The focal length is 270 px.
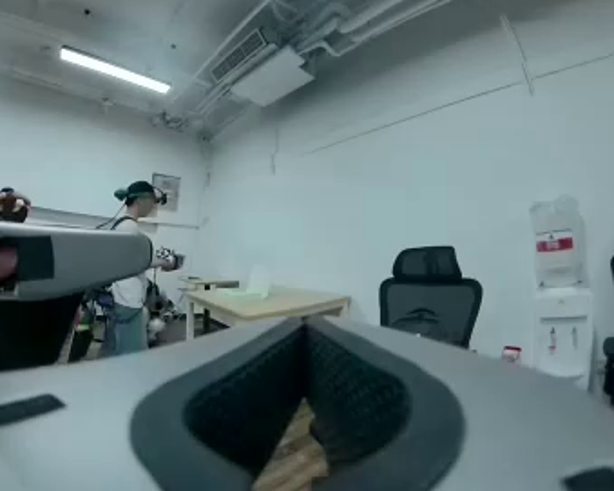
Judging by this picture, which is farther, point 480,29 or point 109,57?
point 109,57

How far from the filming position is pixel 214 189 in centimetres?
385.9

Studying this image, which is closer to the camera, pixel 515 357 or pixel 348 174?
pixel 515 357

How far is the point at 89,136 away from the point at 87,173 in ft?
1.595

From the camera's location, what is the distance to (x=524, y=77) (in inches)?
48.72

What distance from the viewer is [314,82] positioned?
251.3cm

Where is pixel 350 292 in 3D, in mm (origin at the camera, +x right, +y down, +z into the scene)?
(347, 384, 2232)

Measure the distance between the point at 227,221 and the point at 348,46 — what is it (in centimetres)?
258.9

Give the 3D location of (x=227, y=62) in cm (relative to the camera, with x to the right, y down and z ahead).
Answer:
(-76.0, -167.7, 212.5)

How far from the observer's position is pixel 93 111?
2790 millimetres

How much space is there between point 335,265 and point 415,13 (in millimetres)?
2021

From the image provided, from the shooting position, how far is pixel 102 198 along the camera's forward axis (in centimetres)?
305.0

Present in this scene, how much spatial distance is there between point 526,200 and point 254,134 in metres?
2.956

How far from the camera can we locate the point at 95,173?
2946 mm

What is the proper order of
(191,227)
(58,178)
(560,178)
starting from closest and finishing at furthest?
(560,178), (58,178), (191,227)

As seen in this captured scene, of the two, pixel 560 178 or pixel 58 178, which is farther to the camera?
pixel 58 178

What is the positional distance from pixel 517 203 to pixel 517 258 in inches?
12.48

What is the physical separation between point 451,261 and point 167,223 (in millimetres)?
3681

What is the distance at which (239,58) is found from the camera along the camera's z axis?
6.662ft

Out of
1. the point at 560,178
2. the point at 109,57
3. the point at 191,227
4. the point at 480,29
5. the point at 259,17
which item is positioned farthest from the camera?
the point at 191,227

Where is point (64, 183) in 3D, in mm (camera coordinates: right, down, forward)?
(-3036, -617, 2701)

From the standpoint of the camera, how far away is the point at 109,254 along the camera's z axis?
117mm

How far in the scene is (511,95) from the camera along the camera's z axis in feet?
4.308
